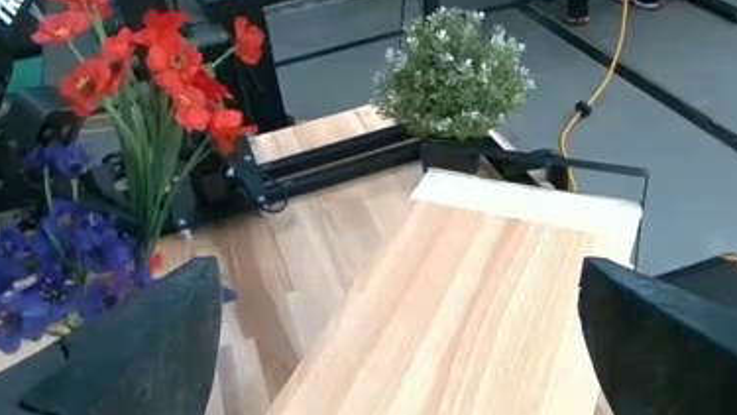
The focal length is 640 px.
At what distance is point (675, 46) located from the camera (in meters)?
2.776

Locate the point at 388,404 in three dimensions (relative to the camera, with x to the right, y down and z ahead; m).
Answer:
(0.012, 0.128, 0.423)

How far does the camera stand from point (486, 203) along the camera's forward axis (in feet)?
1.874

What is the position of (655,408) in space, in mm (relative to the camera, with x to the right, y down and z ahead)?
(38, 27, 87)

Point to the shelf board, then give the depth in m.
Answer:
(437, 349), 0.452 m

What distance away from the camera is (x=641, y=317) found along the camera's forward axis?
0.290 ft

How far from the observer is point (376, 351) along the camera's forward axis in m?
0.458

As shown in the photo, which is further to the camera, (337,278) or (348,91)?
(348,91)

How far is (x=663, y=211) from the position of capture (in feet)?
6.508

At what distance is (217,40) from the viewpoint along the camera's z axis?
1.173 meters

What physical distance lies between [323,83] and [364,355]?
2.460m

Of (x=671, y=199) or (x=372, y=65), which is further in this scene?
(x=372, y=65)

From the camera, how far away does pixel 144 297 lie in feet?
0.285

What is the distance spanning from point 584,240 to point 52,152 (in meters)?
0.415

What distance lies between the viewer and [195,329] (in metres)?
0.091

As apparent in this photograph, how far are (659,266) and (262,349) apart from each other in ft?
4.860

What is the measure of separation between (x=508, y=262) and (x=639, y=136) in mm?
1999

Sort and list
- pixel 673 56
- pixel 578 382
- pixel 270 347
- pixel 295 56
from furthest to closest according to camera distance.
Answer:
pixel 295 56, pixel 673 56, pixel 270 347, pixel 578 382
